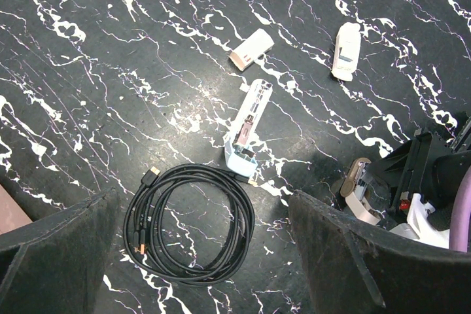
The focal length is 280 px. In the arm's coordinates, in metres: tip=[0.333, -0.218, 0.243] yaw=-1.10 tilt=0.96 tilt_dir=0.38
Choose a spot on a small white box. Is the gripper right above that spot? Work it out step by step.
Small white box: pixel (258, 44)
Going straight down, the gripper lands at: (182, 186)
Error right in the image ≈ 0.098 m
Error up in the image ≈ 0.190 m
Image right, in the arm's axes = (cos(yaw), sin(yaw)) = (cos(-1.10), sin(-1.10)) = (0.454, -0.891)
Image up, in the arm's axes = (-sin(yaw), cos(yaw)) = (0.891, 0.454)
Move = error right · image right + error up · image up = 0.098 · (0.454, -0.891) + 0.190 · (0.891, 0.454) = (0.214, -0.001) m
Goal = tip + move = (0.333, -0.218) + (0.214, -0.001) = (0.547, -0.219) m
Length of the move = √(0.214² + (-0.001)²) = 0.214 m
Lined up (within 0.02 m)? 0.214 ≥ 0.02, so no
